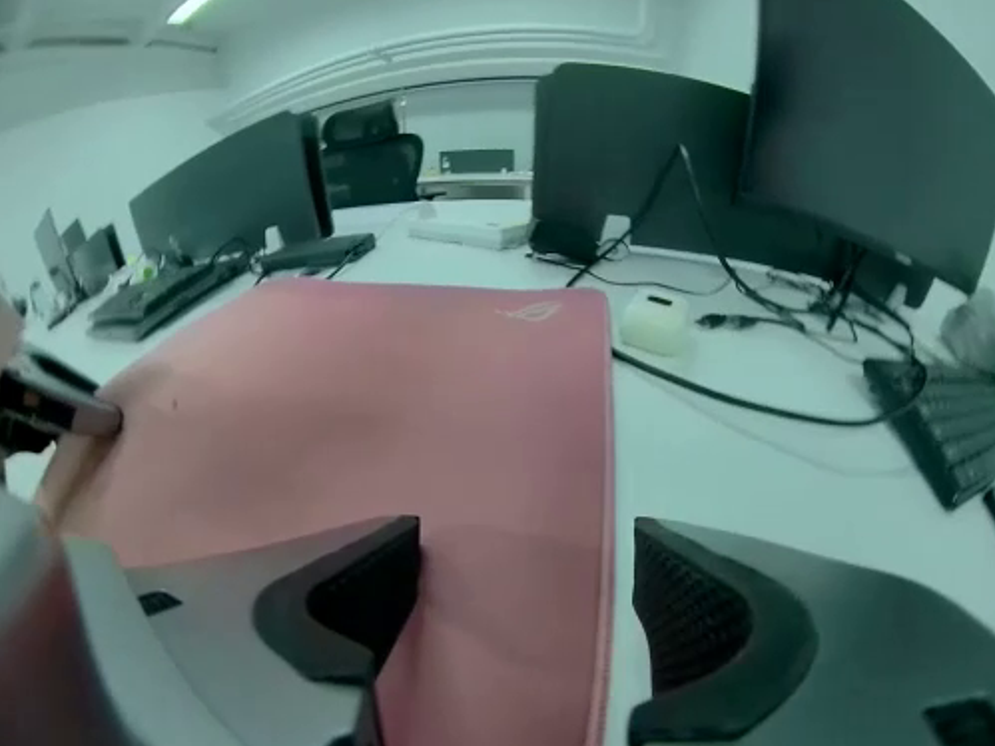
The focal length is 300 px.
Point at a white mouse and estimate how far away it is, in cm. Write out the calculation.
Position in the image: (657, 328)
Opposite edges: (619, 316), (690, 328)
Span in pixels = √((690 − 619)² + (328 − 316)²) = 72 px
True span ≈ 5.4 cm
Distance from the camera = focal length × true span ÷ span in pixels = 300 × 5.4 ÷ 72 = 22.5 cm
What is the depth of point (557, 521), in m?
0.12
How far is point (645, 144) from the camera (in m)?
0.32
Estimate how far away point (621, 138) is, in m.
0.32
